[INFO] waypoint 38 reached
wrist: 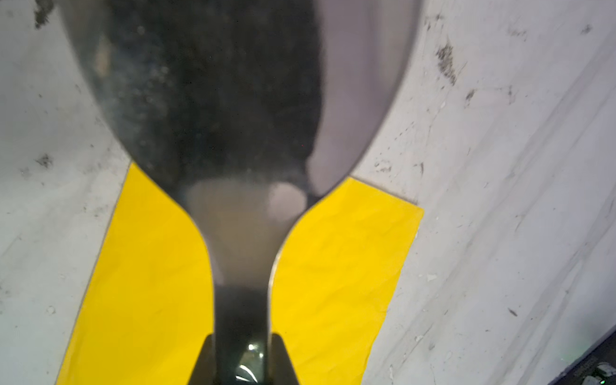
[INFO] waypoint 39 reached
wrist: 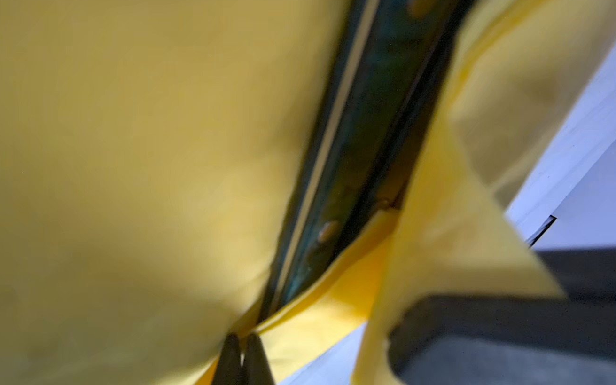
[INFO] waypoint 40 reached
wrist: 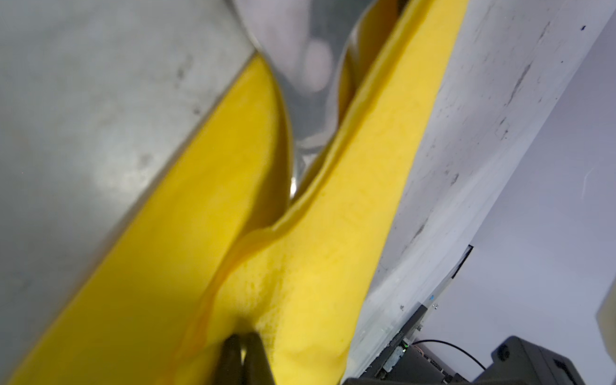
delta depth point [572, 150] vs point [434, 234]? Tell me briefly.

It's 10.7 inches deeper.

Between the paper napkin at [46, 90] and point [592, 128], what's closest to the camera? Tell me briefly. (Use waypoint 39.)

That's the paper napkin at [46, 90].

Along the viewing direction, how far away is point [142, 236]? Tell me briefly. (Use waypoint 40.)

Roughly 1.9 inches.

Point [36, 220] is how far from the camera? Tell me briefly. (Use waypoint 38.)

5.3 inches.

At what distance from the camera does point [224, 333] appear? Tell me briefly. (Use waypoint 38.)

Roughly 3.1 inches.

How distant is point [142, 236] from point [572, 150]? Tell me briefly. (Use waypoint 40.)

Roughly 26.0 inches.

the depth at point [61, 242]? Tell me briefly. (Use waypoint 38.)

Somewhere near 5.6 inches.

